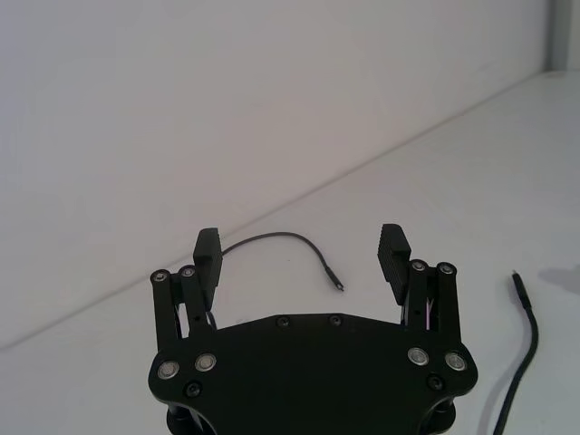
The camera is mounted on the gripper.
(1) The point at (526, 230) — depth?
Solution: 0.380 m.
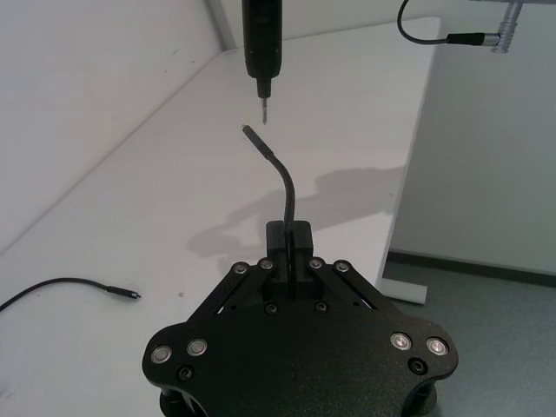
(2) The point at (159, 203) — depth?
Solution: 0.447 m.
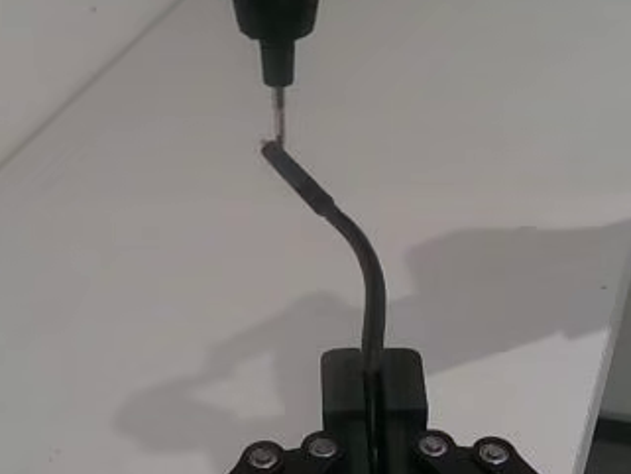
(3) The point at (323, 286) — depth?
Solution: 0.409 m.
